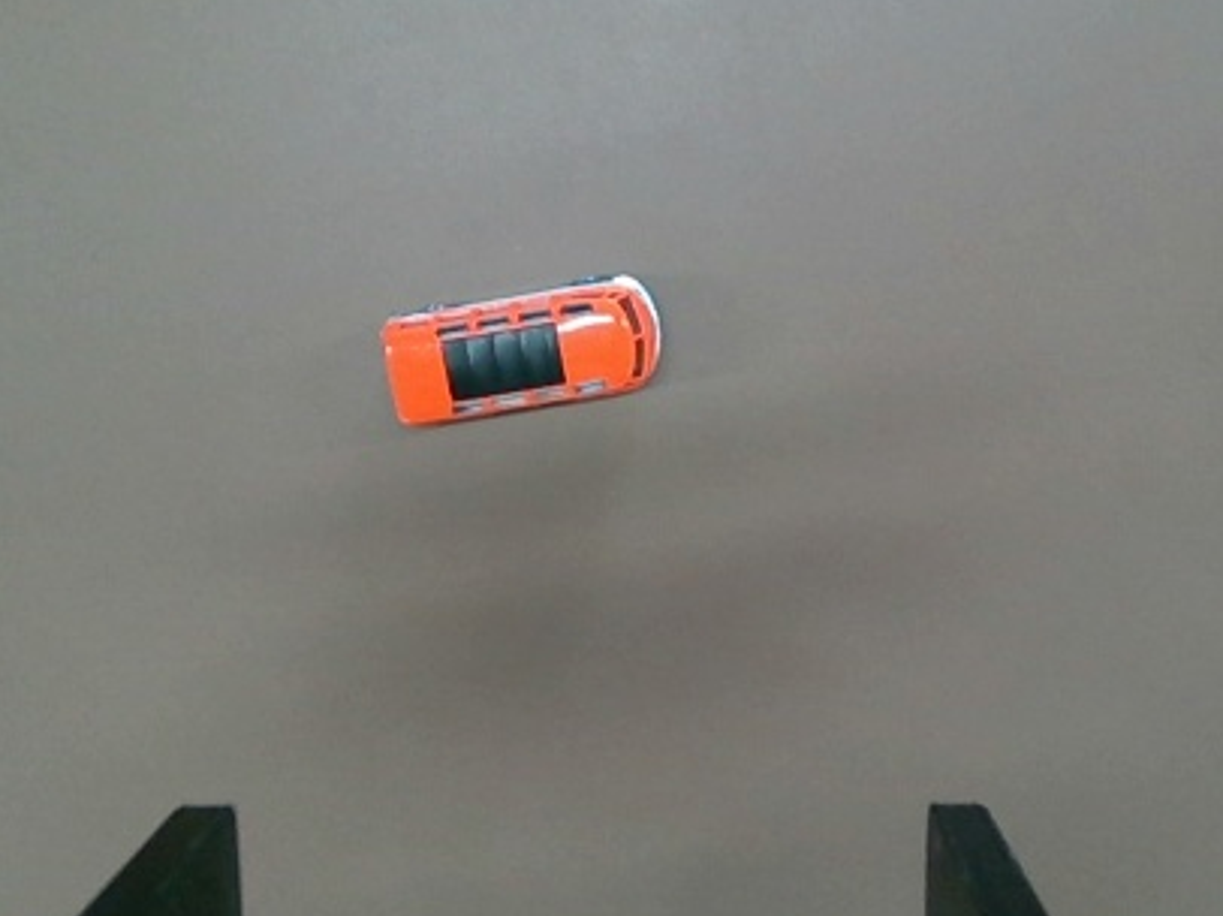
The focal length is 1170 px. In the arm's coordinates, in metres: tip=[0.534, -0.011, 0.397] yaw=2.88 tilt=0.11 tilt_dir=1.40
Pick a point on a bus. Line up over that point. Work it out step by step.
Bus: pixel (525, 357)
Going straight down, the gripper lands at: (627, 368)
Error right in the image ≈ -0.043 m
Error up in the image ≈ 0.007 m
Image right, in the arm's axes = (cos(yaw), sin(yaw)) = (cos(2.88), sin(2.88)) = (-0.966, 0.259)
Image up, in the arm's axes = (-sin(yaw), cos(yaw)) = (-0.259, -0.966)
Move = error right × image right + error up × image up = -0.043 × (-0.966, 0.259) + 0.007 × (-0.259, -0.966) = (0.040, -0.018) m
Goal = tip + move = (0.534, -0.011) + (0.040, -0.018) = (0.574, -0.029) m
Distance to move = √(0.040² + (-0.018)²) = 0.044 m
Lined up before moving (within 0.02 m)? 0.044 ≥ 0.02, so no
